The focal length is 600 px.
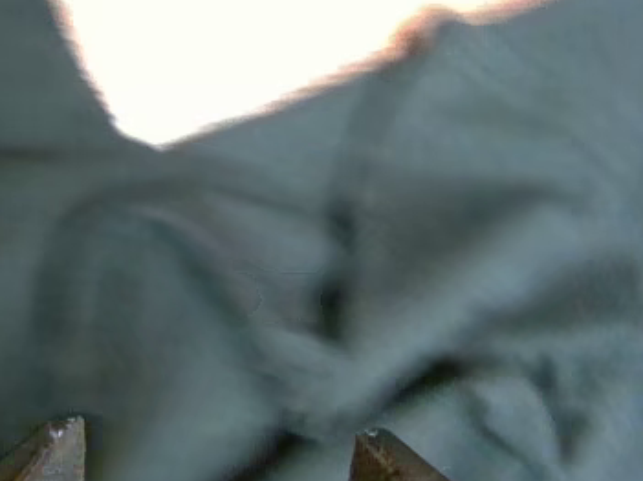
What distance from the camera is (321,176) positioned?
8.64 inches

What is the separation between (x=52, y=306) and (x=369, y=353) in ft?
0.394

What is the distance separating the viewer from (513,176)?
25.4 cm

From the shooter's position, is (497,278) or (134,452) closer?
(134,452)

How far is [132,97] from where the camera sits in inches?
7.40

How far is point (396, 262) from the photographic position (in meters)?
0.237

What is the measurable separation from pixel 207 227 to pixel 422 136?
0.090 meters

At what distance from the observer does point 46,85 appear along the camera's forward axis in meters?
0.176

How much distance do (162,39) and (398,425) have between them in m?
0.172

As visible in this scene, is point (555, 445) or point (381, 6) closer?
point (381, 6)

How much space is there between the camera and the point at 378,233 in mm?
232

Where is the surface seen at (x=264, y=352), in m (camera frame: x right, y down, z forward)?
(-0.022, 0.041, 0.219)

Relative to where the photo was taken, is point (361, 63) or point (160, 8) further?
point (361, 63)

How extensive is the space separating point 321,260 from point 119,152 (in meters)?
0.083

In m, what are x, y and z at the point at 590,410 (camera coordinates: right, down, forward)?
(0.118, 0.076, 0.288)

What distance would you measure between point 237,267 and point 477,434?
0.427 ft

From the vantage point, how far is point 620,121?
0.273 meters

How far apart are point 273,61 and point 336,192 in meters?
0.052

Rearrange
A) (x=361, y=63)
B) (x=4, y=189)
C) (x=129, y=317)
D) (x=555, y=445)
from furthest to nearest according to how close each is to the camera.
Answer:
(x=555, y=445) → (x=361, y=63) → (x=129, y=317) → (x=4, y=189)

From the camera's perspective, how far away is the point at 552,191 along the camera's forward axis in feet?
0.863

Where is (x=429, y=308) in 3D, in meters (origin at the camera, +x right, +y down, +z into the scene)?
(0.041, 0.027, 0.246)

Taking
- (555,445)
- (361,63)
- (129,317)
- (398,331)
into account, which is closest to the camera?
(129,317)

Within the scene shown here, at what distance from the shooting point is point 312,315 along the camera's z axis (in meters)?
0.225
